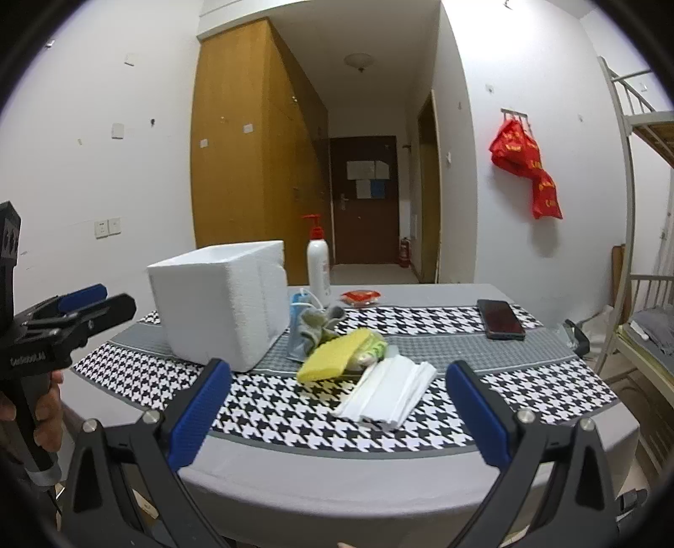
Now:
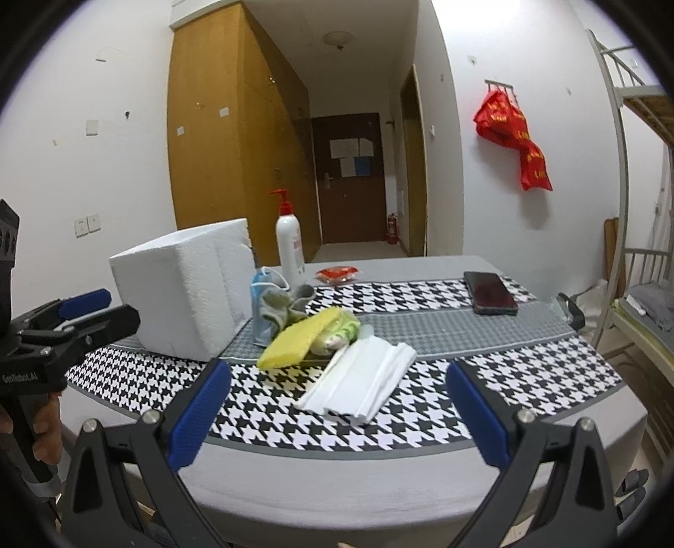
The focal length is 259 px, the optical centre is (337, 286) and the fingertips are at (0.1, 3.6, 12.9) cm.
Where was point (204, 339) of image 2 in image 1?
[243, 352]
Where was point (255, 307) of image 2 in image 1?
[293, 325]
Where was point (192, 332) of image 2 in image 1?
[233, 345]
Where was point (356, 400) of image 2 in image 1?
[386, 410]
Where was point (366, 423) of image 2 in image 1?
[396, 429]
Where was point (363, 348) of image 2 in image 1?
[390, 365]
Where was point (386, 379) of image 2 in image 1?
[411, 393]
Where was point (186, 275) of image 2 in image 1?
[233, 292]
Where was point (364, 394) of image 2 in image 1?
[393, 405]
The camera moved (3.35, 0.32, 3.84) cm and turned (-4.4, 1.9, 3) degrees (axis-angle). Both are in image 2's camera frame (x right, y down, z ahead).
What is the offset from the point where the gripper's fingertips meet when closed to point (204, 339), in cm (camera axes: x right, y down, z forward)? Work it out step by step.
Same point in image 1: (243, 352)
Lens distortion: too large to triangulate
Estimated depth ≈ 29.2 cm
Right of the camera ≈ -17.0 cm
Down from the camera ≈ 6.8 cm
From the fingertips = (right, down, depth) − fingertips = (-17.0, 6.8, 29.2) − (0.1, 3.6, 12.9) = (-17.1, 3.2, 16.3) cm
Would closing now pinch that exact spot? no
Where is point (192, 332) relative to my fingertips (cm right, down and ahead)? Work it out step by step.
Same point in image 1: (233, 345)
Lens distortion: too large to triangulate
Estimated depth ≈ 28.6 cm
Right of the camera ≈ -18.3 cm
Down from the camera ≈ 5.8 cm
From the fingertips = (right, down, depth) − fingertips = (-18.3, 5.8, 28.6) − (0.1, 3.6, 12.9) = (-18.4, 2.2, 15.7) cm
Would closing now pinch that exact spot? no
